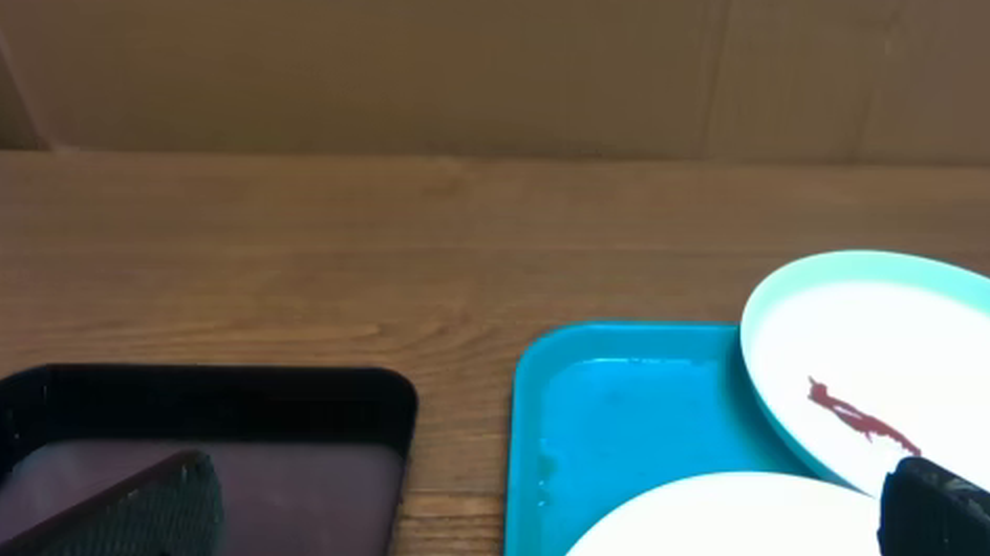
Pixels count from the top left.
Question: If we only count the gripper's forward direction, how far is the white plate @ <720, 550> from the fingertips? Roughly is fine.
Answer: 0.12 meters

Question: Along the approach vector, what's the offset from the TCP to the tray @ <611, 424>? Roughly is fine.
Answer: 0.19 meters

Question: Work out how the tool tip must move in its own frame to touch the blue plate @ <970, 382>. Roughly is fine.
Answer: right 0.22 meters, down 0.15 meters and forward 0.22 meters

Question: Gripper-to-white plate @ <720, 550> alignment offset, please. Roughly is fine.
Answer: right 0.07 meters and down 0.15 meters

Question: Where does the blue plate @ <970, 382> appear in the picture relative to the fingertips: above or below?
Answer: above

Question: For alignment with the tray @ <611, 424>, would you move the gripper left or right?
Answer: right

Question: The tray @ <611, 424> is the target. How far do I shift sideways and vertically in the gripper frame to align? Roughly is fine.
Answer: right 0.03 meters and down 0.15 meters

